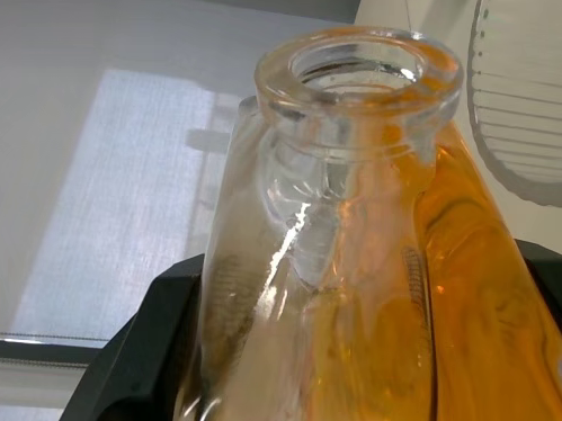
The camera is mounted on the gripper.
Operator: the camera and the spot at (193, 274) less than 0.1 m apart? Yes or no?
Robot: Yes.
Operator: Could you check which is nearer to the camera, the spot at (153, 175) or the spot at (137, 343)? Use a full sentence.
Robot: The nearer to the camera, of the spot at (153, 175) and the spot at (137, 343), is the spot at (137, 343).
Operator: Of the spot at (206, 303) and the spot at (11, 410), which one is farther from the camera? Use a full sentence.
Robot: Of the spot at (11, 410) and the spot at (206, 303), the camera is farther from the spot at (11, 410).
